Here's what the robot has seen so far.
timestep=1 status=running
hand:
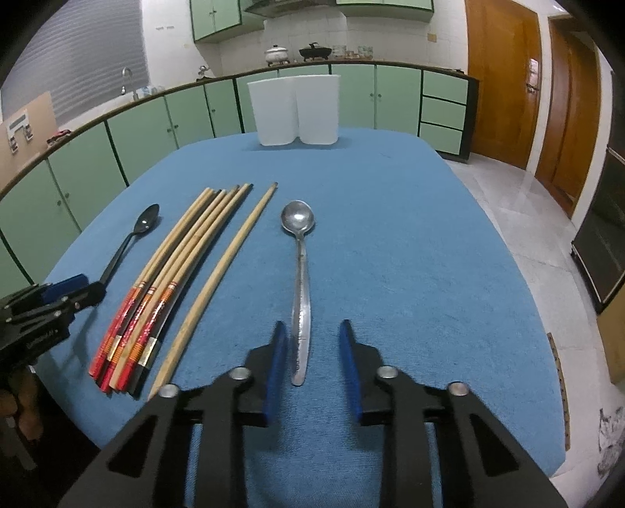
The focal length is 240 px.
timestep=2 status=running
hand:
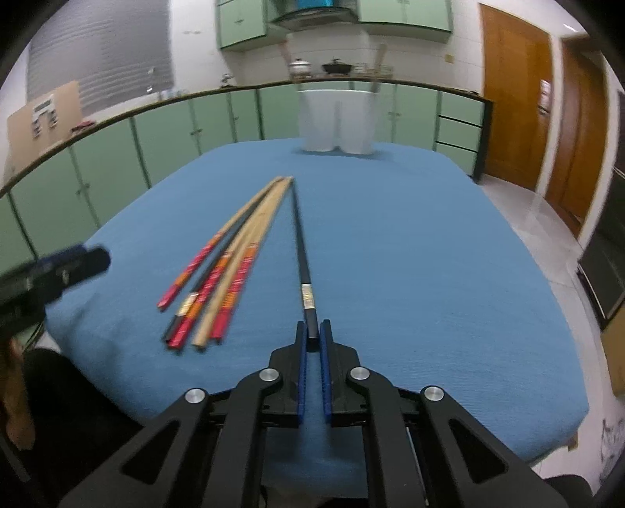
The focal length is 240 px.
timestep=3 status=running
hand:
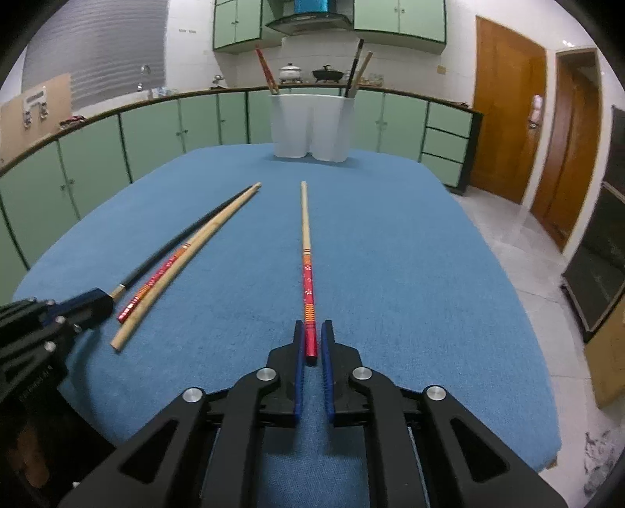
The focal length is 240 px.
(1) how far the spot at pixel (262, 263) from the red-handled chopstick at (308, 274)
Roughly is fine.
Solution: 0.04 m
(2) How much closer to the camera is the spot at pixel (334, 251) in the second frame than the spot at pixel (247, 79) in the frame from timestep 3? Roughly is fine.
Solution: 2.00 m
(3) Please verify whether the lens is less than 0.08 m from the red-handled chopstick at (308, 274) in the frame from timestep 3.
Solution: no
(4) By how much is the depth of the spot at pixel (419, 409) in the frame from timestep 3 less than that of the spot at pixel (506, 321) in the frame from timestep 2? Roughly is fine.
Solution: 0.06 m
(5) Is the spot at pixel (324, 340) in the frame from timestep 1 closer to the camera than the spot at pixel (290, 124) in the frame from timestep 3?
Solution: yes
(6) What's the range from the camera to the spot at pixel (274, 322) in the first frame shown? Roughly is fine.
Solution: 0.14 m
